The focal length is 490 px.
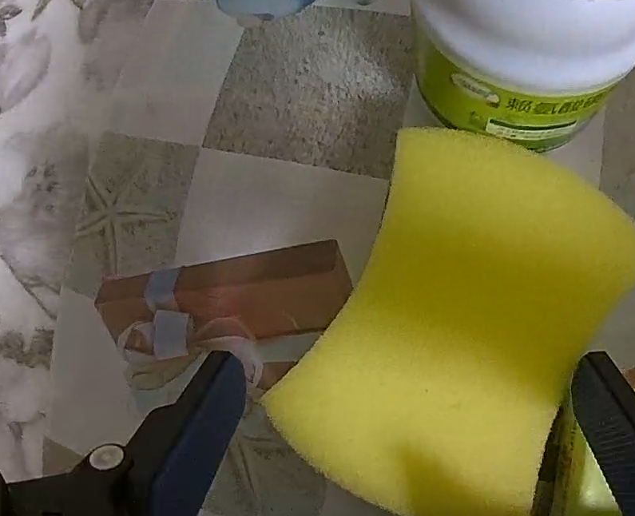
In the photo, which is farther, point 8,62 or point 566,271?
point 8,62

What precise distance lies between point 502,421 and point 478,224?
0.05 meters

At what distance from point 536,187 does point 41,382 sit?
0.19 meters

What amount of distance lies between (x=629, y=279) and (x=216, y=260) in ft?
0.41

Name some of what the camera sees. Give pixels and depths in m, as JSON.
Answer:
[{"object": "green label", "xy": [521, 108], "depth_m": 0.099}, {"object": "yellow sponge", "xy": [464, 335], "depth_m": 0.112}]

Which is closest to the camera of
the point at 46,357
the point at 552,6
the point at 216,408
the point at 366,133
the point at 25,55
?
the point at 552,6

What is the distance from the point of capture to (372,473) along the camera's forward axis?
0.369ft

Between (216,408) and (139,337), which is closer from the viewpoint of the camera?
(216,408)

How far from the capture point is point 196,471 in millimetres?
89

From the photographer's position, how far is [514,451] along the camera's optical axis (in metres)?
0.11

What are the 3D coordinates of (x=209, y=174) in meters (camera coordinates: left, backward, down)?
(0.038, -0.165, -0.028)

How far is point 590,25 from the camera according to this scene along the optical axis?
7.1 cm

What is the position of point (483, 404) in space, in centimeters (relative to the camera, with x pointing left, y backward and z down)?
(-3.9, -10.9, 3.6)

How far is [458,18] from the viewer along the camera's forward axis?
0.275 ft

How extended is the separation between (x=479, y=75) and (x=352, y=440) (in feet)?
0.29

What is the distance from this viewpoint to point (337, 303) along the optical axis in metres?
0.15

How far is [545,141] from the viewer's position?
0.390ft

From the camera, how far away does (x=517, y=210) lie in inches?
4.44
